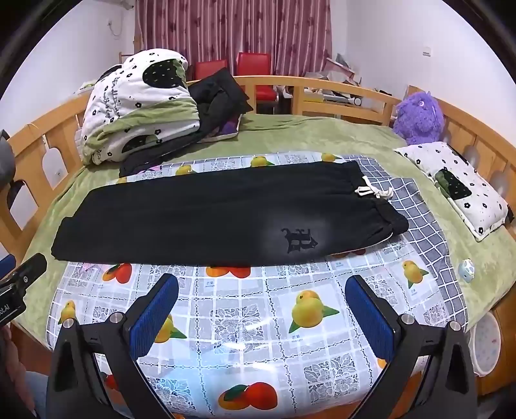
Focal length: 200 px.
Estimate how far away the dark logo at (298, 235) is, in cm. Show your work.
Physical span ≈ 4.1 cm
Edge pixels: (297, 228), (301, 248)
Span in pixels = √((301 − 297)² + (248 − 228)²) = 20 px
Depth = focal length × physical span ÷ span in pixels = 200 × 4.1 ÷ 20 = 41.0 cm
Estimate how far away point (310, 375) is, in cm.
21.1
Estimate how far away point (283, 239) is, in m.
0.381
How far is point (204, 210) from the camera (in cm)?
43.1
